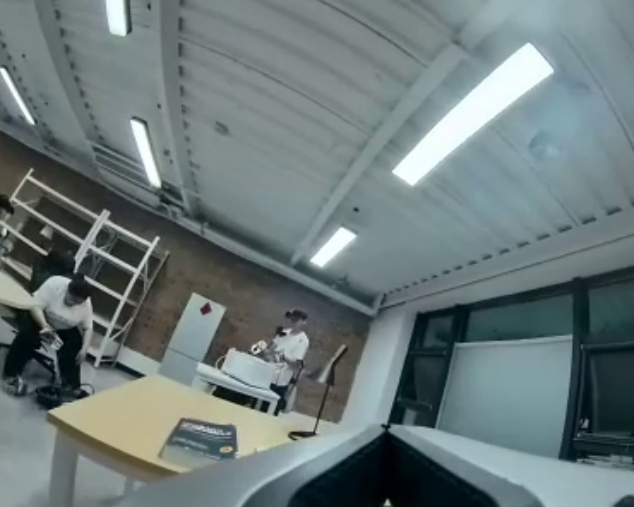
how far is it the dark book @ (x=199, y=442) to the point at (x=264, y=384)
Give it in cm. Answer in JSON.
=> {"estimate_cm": 198.2}
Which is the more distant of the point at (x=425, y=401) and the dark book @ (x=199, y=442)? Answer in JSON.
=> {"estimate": "point at (x=425, y=401)"}
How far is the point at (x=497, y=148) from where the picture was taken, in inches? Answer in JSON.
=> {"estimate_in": 60.6}
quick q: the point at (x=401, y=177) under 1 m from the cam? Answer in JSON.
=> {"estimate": false}
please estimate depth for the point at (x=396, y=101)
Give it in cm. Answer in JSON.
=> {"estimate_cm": 168.0}
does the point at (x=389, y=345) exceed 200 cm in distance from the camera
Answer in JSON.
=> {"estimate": true}
